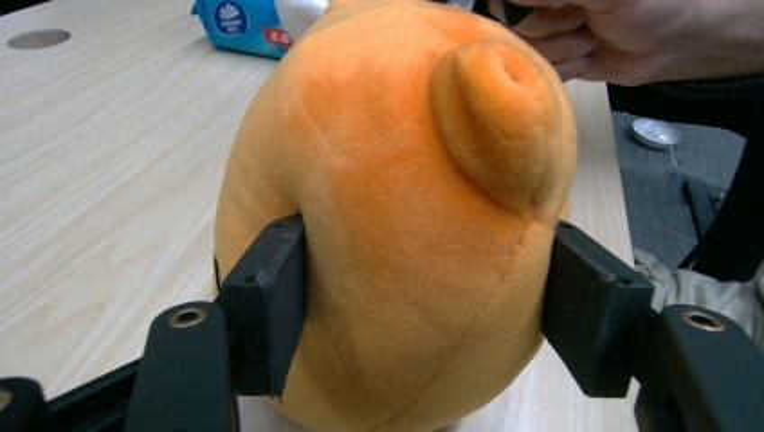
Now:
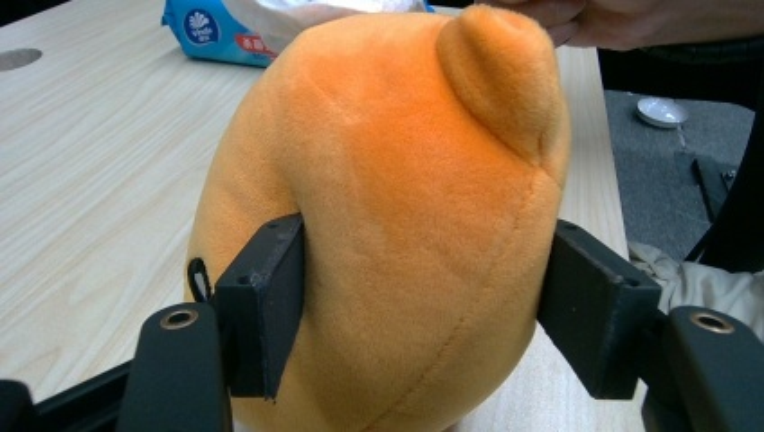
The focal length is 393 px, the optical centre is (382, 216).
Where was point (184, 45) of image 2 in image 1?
[212, 35]
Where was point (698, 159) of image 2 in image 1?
[688, 180]
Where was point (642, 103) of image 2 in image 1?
[637, 124]
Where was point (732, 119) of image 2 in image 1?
[722, 144]
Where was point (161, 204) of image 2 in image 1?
[193, 180]
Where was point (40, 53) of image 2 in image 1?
[68, 34]
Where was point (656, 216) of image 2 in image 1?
[647, 233]
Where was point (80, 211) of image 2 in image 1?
[115, 182]
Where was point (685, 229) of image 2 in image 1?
[674, 247]
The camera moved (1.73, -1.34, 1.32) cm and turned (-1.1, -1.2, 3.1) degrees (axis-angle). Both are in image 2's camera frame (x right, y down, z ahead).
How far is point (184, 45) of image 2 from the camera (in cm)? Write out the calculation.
Match in image 1: (212, 35)
Lens distortion: small
With the camera's turn undone = (212, 35) rotated by (1.1, 1.2, -3.1) degrees = (211, 37)
Parallax in x = 211 - 184 = 27 px
Pixels from centre = 211 - 382 = -171 px
Depth = (focal length * move right - pixels from centre * move ahead) / parallax = (393 * 1.73 - (-171) * 1.32) / 27 = (679.89 - (-225.72)) / 27 = 905.61 / 27 = 33.5 cm
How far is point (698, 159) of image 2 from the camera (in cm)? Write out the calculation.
Match in image 1: (688, 180)
Lens distortion: small
With the camera's turn undone = (688, 180) rotated by (1.1, 1.2, -3.1) degrees = (700, 155)
Parallax in y = 155 - 159 = -4 px, too small to triangulate
Estimated depth ~ 119.8 cm
